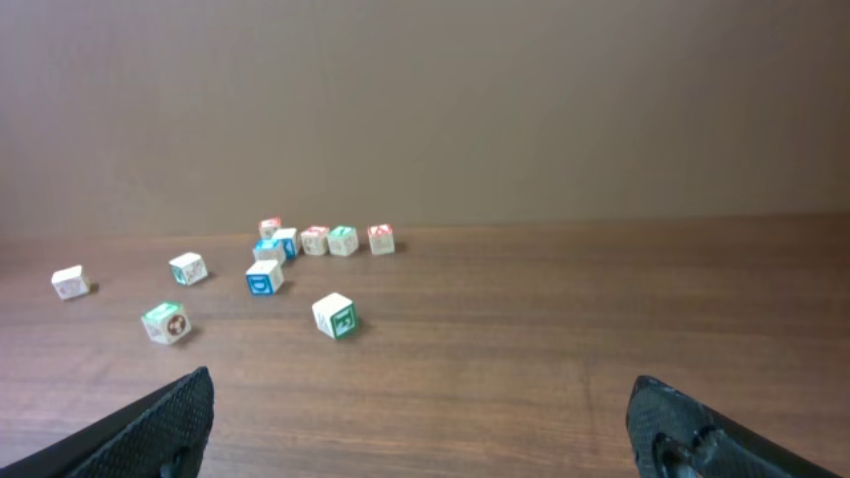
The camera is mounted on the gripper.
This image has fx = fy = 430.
Q1. Say which is more distant from the camera: the red-faced cube at (x=381, y=243) or the green-lettered cube at (x=335, y=312).
A1. red-faced cube

Q2. Tell me the distance between the green-lettered cube at (x=335, y=312) and the red-faced cube at (x=381, y=243). Measure in m. Digits only.
A2. 0.173

Q3. Does the green-lettered cube at (x=335, y=312) surpass 0.06 m in width? (Y/N)
A3. N

